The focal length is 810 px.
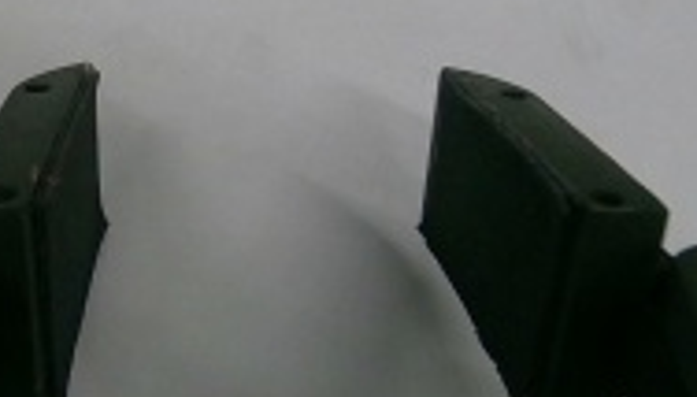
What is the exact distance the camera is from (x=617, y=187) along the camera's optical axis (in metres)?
0.074

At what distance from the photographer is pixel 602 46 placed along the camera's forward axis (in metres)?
0.147

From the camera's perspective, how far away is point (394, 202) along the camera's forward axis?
121mm

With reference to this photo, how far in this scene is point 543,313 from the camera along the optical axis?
76mm

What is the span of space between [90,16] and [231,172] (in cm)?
3.3

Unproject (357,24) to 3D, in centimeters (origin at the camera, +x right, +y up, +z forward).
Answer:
(0.1, 2.9, 13.3)

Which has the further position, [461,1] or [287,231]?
[461,1]

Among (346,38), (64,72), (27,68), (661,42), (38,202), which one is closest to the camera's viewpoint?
(38,202)

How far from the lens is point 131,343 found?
0.100 m

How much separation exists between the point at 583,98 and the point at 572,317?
0.242 feet

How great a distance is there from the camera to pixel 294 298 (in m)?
0.110

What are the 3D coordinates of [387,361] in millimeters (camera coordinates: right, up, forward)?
(4, -21, 111)

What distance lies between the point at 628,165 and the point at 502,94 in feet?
0.183

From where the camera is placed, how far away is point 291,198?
4.56 inches

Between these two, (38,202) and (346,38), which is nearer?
(38,202)

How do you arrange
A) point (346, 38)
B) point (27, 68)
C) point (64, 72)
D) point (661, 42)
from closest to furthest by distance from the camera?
point (64, 72), point (27, 68), point (346, 38), point (661, 42)

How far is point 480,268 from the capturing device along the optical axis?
0.286 feet

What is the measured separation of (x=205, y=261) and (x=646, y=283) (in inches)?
2.16

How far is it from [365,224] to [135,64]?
41 mm

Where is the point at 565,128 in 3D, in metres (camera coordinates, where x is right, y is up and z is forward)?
(0.020, 0.007, 0.083)

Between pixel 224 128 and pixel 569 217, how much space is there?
0.059 meters

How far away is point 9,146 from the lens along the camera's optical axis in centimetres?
7.2
